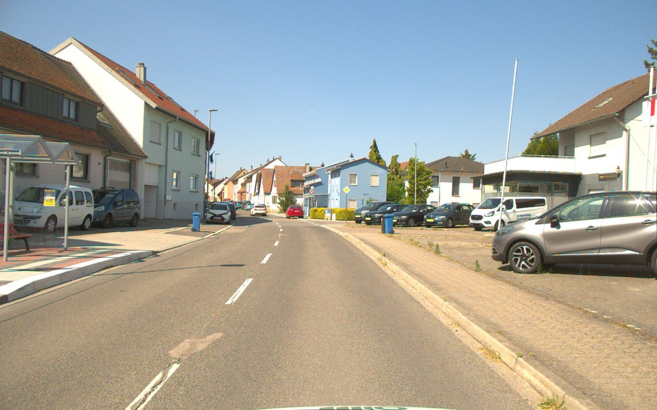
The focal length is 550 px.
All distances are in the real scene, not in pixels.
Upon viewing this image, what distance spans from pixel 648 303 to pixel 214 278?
7.70 meters

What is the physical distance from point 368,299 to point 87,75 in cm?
3139

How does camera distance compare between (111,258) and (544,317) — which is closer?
(544,317)

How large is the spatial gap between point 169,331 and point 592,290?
20.9ft

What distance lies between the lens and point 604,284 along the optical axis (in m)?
9.26

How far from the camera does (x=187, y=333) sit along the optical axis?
6.47 meters

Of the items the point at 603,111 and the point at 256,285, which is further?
the point at 603,111

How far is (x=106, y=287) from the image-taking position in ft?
33.3

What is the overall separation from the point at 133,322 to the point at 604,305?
6.27 metres

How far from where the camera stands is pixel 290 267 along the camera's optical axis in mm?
13492

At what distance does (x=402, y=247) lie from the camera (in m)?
17.7

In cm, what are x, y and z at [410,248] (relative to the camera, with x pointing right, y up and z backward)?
(243, -141, -1753)

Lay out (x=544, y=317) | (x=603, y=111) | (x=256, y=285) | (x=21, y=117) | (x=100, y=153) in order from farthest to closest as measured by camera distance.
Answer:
1. (x=603, y=111)
2. (x=100, y=153)
3. (x=21, y=117)
4. (x=256, y=285)
5. (x=544, y=317)

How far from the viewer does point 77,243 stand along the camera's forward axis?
1840cm

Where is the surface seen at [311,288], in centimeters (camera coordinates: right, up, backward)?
(-41, -150, -1005)

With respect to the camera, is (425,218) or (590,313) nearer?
(590,313)

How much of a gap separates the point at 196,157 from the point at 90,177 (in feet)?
56.0

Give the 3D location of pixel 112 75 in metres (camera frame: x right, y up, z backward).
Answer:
(-13.85, 7.54, -34.61)

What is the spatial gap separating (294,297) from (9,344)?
4.22 metres

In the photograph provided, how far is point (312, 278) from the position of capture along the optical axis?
11.3 meters

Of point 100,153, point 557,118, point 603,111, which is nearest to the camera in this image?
point 100,153

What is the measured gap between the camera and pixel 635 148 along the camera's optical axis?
31.1 metres

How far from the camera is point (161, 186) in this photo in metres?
38.2
